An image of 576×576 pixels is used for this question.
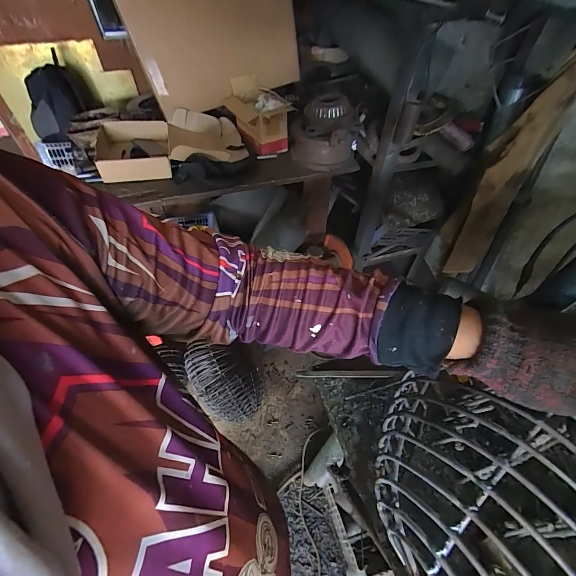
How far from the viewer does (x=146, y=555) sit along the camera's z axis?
17.5 centimetres

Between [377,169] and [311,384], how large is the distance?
35.89 inches

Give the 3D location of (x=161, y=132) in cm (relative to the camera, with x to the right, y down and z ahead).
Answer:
(-44.3, -54.7, 110.1)

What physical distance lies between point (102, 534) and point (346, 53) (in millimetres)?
1787

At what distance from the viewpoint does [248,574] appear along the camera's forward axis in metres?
0.239

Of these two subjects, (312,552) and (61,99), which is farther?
(61,99)

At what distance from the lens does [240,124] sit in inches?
42.03

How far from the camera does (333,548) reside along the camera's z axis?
40.64 inches

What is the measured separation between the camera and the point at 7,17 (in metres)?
1.230

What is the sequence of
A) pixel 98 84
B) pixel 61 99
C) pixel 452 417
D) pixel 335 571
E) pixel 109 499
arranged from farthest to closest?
pixel 98 84
pixel 61 99
pixel 335 571
pixel 452 417
pixel 109 499

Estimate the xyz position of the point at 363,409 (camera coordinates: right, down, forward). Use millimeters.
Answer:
(107, 171, 441)

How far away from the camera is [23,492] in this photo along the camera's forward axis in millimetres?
119

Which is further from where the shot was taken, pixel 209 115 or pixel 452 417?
pixel 209 115

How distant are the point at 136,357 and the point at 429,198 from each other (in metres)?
1.323

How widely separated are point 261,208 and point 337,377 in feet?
3.837

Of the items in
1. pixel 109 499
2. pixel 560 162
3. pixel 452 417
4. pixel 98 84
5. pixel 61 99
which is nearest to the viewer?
pixel 109 499

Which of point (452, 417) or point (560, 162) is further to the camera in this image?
point (560, 162)

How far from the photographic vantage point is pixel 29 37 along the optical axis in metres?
1.304

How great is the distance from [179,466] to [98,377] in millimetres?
86

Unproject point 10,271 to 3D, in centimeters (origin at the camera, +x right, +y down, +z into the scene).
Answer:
(-13.7, -0.8, 15.5)

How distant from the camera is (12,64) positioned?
4.472 ft

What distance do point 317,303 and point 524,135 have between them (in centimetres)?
86.6

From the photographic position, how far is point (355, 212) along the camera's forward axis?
147.3 centimetres
